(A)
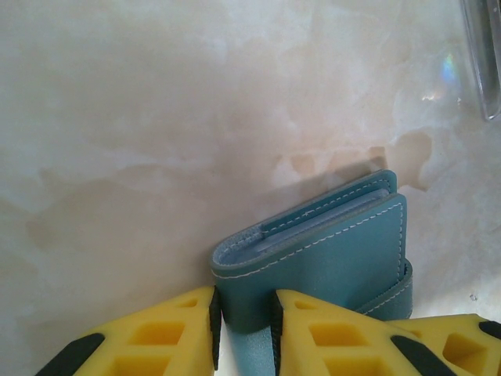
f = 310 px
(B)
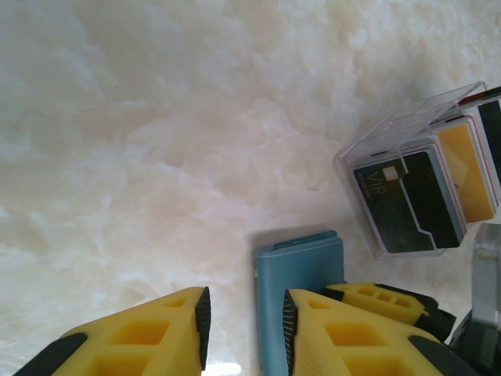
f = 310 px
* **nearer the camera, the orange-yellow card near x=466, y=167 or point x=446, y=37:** the orange-yellow card near x=466, y=167
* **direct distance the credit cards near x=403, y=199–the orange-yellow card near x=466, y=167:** 5 cm
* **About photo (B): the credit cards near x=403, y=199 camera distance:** 23 cm
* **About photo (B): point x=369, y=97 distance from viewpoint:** 27 cm
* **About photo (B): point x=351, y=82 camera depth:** 26 cm
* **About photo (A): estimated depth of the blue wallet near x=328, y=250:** 10 cm
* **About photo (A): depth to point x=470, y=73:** 14 cm
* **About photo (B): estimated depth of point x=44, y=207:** 15 cm
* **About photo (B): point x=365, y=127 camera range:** 27 cm
